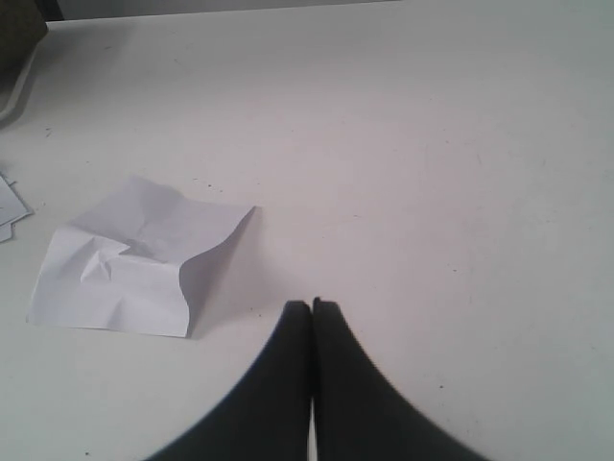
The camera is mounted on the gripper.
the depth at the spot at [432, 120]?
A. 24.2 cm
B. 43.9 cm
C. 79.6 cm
B. 43.9 cm
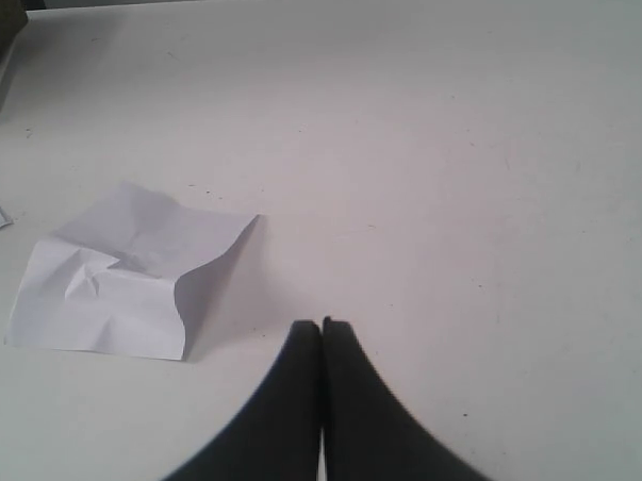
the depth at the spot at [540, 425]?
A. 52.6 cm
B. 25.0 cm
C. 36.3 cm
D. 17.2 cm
B. 25.0 cm
